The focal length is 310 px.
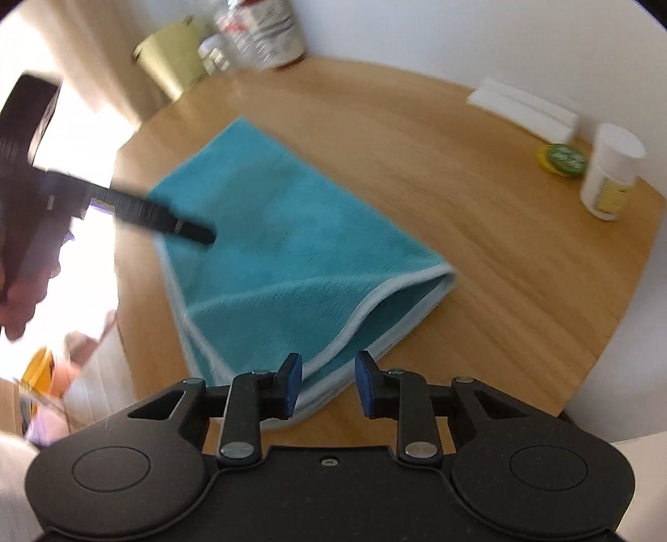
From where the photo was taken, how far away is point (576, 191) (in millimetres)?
193

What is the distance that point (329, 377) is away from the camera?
0.606 feet

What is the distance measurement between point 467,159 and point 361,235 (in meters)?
0.137

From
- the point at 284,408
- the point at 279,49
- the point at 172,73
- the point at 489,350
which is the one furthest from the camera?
the point at 172,73

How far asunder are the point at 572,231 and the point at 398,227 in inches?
5.95

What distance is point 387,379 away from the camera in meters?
0.095

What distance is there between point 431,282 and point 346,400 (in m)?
0.094

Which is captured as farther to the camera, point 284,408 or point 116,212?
point 116,212

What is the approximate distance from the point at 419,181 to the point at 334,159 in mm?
99

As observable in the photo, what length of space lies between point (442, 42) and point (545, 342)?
0.360m

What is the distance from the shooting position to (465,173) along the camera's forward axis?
243 mm

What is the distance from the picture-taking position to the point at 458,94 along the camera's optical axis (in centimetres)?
29.9

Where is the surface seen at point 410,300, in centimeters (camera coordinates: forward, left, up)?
(19.2, -5.8, -0.8)

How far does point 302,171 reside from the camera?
294 millimetres

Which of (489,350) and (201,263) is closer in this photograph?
(489,350)

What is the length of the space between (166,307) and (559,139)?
44.0 centimetres

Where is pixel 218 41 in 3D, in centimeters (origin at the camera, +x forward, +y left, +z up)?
(56.4, 26.5, 63.7)

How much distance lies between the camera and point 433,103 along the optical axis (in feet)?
0.999

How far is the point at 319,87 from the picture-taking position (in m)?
0.407

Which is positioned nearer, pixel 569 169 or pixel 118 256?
pixel 569 169

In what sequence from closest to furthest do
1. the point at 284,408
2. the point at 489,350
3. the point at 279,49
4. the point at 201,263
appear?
the point at 284,408
the point at 489,350
the point at 201,263
the point at 279,49

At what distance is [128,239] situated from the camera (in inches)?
14.94

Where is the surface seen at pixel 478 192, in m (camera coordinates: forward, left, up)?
(0.229, -0.135, 0.082)
